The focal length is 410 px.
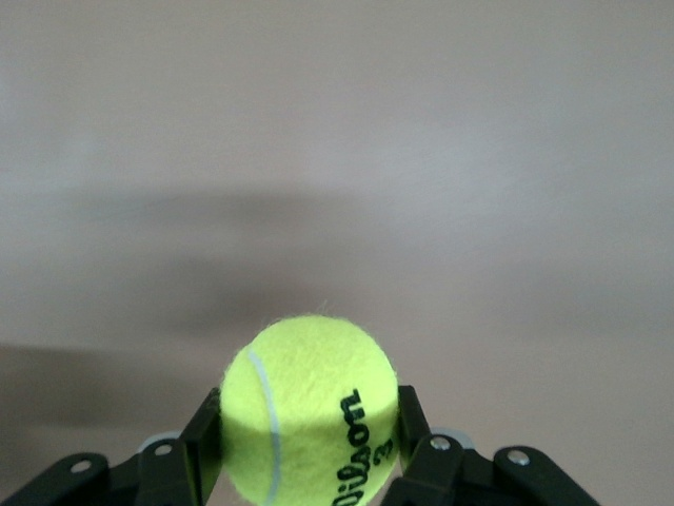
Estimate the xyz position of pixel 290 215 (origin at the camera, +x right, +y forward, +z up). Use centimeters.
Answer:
(-4.4, 36.7, 3.5)

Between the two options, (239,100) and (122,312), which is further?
(122,312)

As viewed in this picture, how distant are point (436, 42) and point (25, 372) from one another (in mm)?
489

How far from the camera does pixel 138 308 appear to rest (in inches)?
15.05

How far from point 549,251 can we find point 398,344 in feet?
0.528

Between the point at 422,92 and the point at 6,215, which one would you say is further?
the point at 6,215

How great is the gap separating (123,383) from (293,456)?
345mm

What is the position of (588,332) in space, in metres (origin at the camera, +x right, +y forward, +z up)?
(0.233, 0.379, -0.073)

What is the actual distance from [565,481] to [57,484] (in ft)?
0.396

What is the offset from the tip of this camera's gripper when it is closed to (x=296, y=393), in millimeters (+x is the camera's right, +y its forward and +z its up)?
(-2, -42, 18)

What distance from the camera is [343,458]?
121 millimetres

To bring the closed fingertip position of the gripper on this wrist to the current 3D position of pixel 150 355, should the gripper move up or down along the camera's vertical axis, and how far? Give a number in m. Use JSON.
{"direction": "down", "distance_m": 0.037}

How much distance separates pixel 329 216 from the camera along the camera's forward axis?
1.201ft

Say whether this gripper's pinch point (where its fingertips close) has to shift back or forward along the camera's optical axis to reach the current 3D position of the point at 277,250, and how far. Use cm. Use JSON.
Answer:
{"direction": "forward", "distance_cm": 20.8}

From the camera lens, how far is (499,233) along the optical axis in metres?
0.366

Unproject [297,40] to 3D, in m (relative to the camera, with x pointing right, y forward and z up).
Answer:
(-0.036, 0.343, 0.181)

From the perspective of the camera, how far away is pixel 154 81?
1.151ft

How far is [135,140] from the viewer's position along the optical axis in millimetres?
359

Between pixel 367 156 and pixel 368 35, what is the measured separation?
10.0cm

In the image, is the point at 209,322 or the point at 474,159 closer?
the point at 474,159

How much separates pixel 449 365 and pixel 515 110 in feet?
0.778

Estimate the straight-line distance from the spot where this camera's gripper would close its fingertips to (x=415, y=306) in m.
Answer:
0.229

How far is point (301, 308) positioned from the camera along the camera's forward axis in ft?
1.245

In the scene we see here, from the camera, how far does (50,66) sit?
1.149 ft

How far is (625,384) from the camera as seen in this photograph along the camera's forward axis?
0.386 metres
